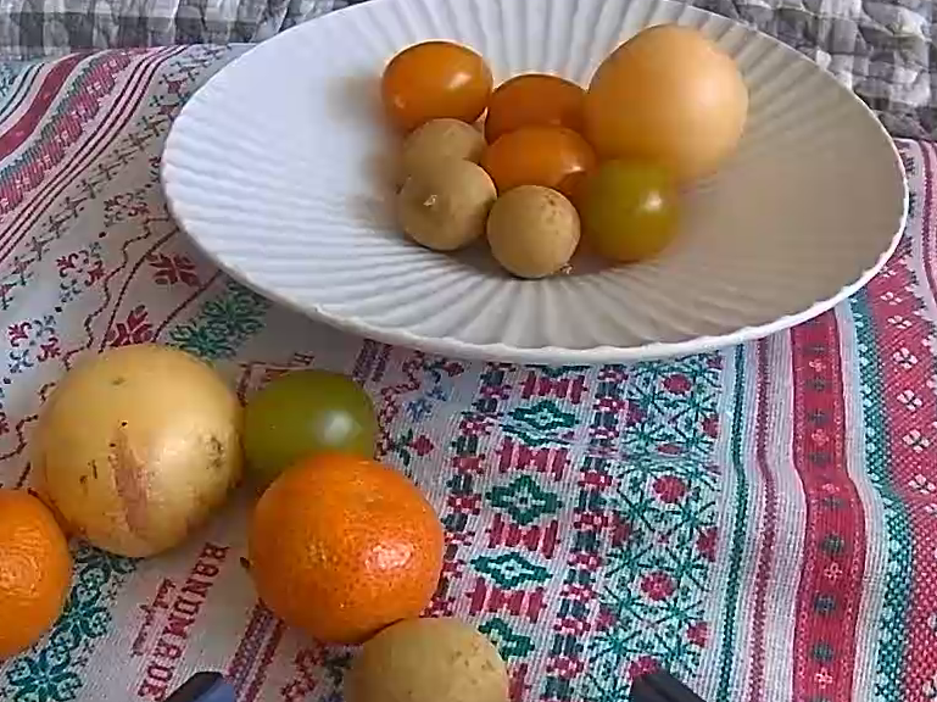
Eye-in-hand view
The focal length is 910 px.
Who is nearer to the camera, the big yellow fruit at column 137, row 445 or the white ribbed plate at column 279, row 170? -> The big yellow fruit is nearer.
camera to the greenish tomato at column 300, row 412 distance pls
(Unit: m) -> 0.192 m, roughly.
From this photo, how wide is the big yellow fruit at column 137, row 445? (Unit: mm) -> 46 mm wide.
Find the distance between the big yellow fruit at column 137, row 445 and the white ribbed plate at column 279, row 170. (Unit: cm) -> Around 11.3 cm.
